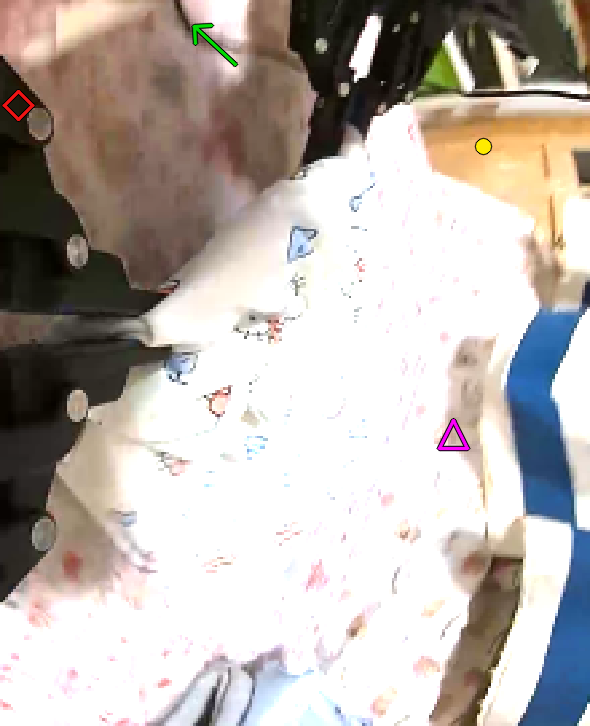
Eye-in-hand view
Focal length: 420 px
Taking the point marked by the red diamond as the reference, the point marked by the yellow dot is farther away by 111.1 cm.
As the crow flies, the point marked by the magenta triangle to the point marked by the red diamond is 54.9 cm.
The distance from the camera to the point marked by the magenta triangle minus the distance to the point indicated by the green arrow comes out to 32.6 cm.
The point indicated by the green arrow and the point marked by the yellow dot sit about 130.5 cm from each other.
